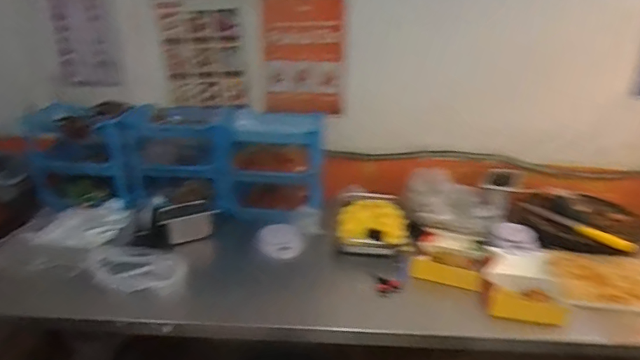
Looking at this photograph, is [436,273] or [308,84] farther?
[308,84]

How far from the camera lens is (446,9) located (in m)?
1.597

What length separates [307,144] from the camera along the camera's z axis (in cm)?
155.2

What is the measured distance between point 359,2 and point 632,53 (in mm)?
886

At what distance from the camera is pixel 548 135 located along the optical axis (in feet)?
5.517

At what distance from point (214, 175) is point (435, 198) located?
28.50 inches

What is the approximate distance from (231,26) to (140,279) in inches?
32.05

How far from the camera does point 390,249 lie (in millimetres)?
1405

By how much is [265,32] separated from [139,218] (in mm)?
698

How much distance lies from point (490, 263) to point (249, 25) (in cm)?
102.3

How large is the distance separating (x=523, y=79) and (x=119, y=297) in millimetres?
1449

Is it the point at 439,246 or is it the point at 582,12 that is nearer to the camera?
the point at 439,246

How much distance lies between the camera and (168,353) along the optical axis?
1616 mm

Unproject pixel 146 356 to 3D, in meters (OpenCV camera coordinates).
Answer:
(-0.587, 0.595, 1.620)

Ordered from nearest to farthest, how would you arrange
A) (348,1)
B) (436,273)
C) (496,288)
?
(496,288) → (436,273) → (348,1)

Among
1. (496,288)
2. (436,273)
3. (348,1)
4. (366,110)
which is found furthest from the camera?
(366,110)

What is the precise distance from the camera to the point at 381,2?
1546 mm

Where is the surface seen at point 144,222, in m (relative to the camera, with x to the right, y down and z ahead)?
(-0.516, 0.127, 1.416)

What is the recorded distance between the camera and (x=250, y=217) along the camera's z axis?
1.529 m

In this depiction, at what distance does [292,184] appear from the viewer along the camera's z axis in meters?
1.573

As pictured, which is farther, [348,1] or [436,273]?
[348,1]

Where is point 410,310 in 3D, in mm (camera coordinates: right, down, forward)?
(259, 374, 1381)

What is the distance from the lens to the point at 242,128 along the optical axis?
5.129 ft
